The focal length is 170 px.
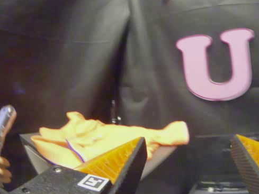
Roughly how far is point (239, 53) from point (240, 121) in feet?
0.879

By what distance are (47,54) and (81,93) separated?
0.230 meters

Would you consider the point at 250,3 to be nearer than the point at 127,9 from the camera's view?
Yes

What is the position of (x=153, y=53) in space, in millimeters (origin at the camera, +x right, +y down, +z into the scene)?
(93, -201, 681)

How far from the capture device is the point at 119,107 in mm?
816

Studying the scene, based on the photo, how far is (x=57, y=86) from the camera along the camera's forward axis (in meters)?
0.651

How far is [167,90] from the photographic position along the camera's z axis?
0.655 m

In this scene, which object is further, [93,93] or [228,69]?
[93,93]

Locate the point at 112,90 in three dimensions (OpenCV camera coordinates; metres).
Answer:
(-0.081, -0.032, 0.827)

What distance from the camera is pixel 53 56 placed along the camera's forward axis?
2.020ft

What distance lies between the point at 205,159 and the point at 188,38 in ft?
1.551

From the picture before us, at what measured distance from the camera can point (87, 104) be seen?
740 mm

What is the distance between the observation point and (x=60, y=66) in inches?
25.57

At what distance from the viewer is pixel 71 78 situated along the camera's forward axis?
0.691m

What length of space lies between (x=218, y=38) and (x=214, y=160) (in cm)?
45.2

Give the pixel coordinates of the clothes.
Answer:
[102,140]

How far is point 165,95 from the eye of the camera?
2.179ft

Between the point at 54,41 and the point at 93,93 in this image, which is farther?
the point at 93,93
